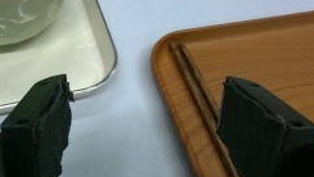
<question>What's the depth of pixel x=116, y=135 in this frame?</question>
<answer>About 17.9 cm.</answer>
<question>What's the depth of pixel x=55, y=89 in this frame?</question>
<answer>About 8.8 cm.</answer>
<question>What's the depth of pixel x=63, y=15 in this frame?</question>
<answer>About 22.9 cm.</answer>
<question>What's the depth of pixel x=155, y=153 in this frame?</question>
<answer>About 17.8 cm.</answer>
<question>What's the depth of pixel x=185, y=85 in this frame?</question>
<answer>About 20.8 cm.</answer>
